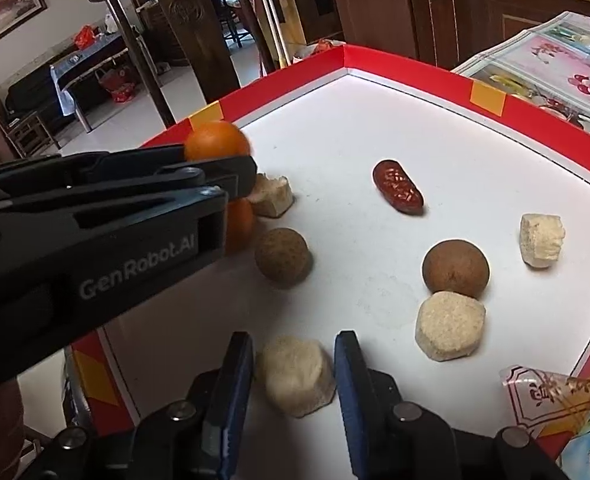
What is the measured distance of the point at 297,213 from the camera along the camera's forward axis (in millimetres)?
181

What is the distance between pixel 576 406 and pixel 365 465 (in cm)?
6.6

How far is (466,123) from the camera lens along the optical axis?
0.682ft

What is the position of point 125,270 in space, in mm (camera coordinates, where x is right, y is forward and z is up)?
(-32, 63, -6)

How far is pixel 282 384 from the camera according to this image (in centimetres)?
10.6

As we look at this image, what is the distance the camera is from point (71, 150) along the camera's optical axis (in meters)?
2.68

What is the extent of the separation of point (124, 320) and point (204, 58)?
3.133 ft

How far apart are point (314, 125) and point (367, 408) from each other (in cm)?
19.6

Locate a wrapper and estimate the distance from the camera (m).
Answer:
(555, 395), 0.077 m

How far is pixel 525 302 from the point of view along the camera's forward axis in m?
0.12

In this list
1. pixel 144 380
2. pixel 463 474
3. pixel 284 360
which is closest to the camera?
pixel 463 474

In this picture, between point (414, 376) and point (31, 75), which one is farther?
point (31, 75)

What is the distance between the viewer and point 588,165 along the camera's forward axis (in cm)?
15.1

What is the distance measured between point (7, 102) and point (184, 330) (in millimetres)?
4727

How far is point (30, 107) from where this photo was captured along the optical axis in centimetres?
293.0

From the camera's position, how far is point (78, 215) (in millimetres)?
66

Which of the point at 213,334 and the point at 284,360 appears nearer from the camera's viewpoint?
the point at 284,360

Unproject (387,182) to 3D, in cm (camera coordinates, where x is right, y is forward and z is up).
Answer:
(4.3, 16.4, 2.7)
